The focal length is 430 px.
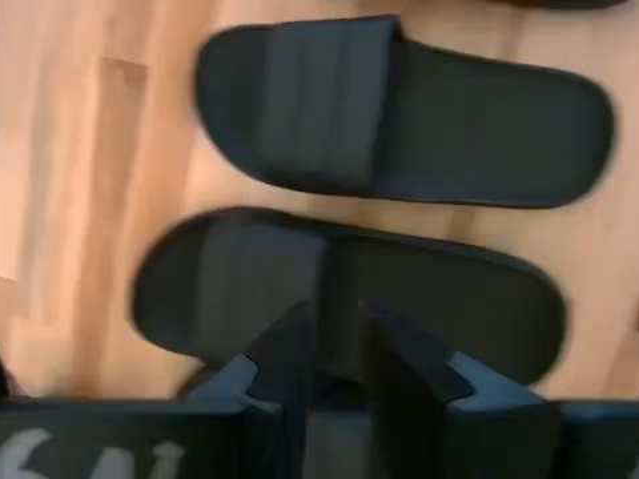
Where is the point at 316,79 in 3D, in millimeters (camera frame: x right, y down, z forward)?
(-2, -84, 227)

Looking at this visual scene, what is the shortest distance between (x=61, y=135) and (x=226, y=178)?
0.132 m

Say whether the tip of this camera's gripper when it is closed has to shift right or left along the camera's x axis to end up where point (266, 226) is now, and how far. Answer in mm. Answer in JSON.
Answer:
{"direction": "left", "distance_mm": 35}

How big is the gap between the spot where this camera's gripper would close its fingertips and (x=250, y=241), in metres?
0.148

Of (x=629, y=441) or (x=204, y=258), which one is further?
(x=204, y=258)

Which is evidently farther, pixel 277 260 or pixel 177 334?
pixel 177 334

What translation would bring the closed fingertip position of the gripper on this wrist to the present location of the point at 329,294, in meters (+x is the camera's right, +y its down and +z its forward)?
(0.002, 0.015, 0.165)

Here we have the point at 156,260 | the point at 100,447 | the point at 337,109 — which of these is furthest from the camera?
the point at 156,260

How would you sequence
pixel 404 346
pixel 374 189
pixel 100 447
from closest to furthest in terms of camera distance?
pixel 100 447 < pixel 404 346 < pixel 374 189

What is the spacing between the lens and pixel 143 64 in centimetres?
29.3

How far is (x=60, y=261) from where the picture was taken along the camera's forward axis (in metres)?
0.325

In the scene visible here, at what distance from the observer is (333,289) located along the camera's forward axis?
27.5cm

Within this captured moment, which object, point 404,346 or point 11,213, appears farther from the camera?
point 11,213

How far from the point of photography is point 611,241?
26.9 cm

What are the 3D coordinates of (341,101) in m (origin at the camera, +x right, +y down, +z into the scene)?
(0.011, -0.071, 0.225)

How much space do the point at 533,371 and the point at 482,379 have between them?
0.228 m

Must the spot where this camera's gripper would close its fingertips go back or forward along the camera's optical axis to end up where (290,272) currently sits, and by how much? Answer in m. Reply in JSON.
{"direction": "forward", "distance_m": 0.136}

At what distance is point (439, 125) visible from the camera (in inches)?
9.91

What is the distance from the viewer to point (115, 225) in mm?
314

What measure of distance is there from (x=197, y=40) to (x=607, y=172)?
0.887 feet

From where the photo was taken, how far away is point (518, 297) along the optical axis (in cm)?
25.9

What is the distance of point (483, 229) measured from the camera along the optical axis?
278mm

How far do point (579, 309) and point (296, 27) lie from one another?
24.0 cm

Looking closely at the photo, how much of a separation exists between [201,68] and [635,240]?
28.2cm

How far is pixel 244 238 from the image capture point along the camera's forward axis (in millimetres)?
250

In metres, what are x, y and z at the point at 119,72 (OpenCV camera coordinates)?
(-0.141, -0.118, 0.297)

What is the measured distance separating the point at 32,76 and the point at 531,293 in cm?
37.2
